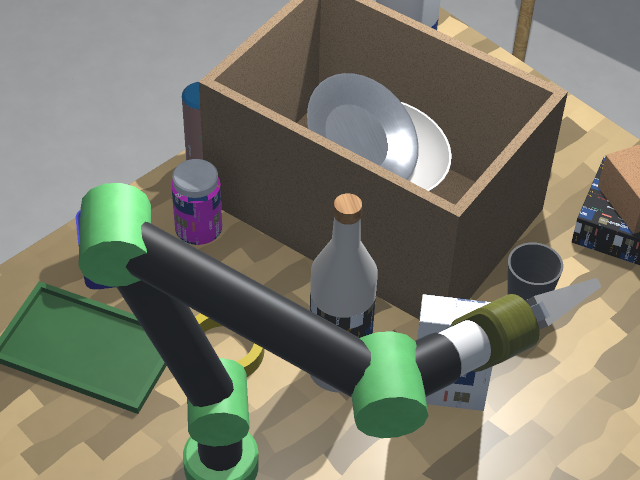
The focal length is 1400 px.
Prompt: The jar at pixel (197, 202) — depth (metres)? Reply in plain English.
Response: Approximately 1.78 m.

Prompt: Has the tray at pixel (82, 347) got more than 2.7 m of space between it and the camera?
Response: no

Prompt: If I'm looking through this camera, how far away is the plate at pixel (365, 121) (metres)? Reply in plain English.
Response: I'd say 1.84 m.

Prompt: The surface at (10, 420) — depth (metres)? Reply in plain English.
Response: Looks like 1.67 m.

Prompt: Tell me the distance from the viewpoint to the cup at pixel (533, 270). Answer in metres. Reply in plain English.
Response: Approximately 1.78 m.

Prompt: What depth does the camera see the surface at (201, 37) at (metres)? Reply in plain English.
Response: The surface at (201, 37) sits about 3.07 m away.

